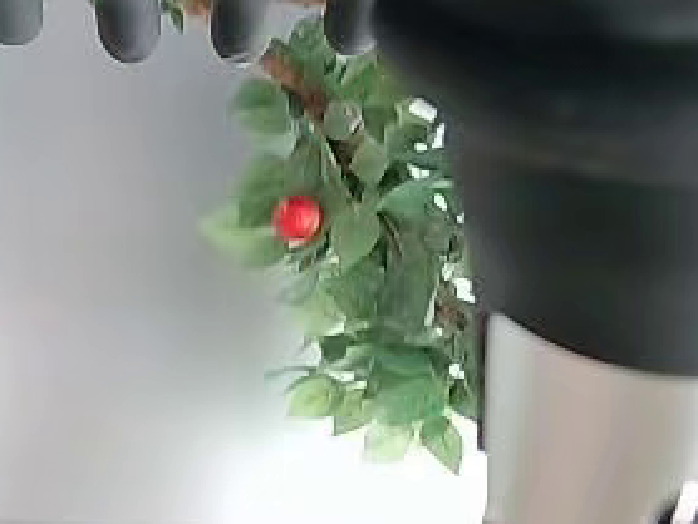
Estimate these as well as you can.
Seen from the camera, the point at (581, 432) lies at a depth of 82 mm.
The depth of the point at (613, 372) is 77 mm.
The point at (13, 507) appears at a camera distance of 1143 mm.
